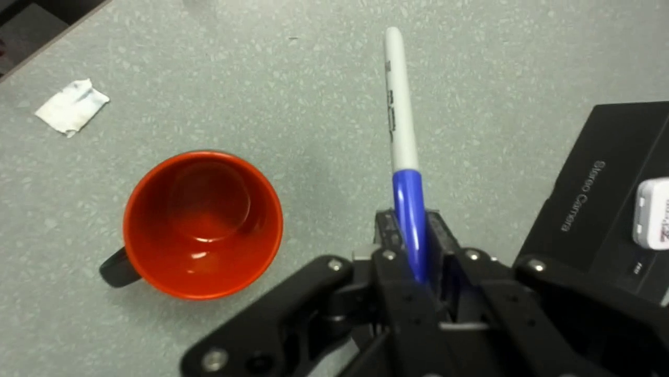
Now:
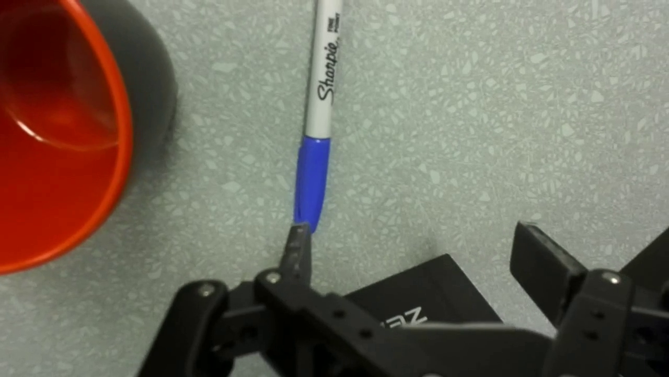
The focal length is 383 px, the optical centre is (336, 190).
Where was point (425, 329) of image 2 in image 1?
on the gripper
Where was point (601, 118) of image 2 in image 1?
[483, 152]
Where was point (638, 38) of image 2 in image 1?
[486, 108]
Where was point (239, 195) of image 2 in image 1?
[297, 244]
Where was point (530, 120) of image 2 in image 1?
[445, 163]
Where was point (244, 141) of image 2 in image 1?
[295, 213]
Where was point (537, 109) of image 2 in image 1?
[447, 156]
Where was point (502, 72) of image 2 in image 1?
[422, 143]
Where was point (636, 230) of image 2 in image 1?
[527, 208]
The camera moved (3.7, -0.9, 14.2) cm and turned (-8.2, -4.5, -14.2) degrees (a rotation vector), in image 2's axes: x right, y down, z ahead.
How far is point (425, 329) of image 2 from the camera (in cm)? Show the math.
Match in image 1: it moves with the camera, so can't triangulate
Depth: about 9.6 cm
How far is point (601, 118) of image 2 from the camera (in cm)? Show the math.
Match in image 1: (483, 152)
Lens distortion: small
With the camera's turn undone = (483, 152) rotated by (8.2, 4.5, 14.2) degrees = (534, 137)
Shift in x = 534 - 601 = -67 px
Pixels from centre = 534 - 336 = 198 px
Depth = (focal length * move right - pixels from centre * move ahead) / shift = (383 * 3.7 - 198 * 14.2) / (-67) = (1417.1 - 2811.6) / (-67) = -1394.5 / (-67) = 20.8 cm
